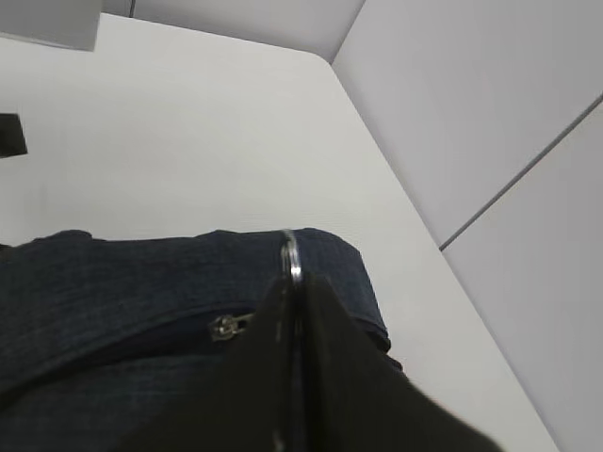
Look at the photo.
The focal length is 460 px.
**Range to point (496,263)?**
It's 0.529 metres away.

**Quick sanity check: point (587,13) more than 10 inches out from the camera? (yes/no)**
Yes.

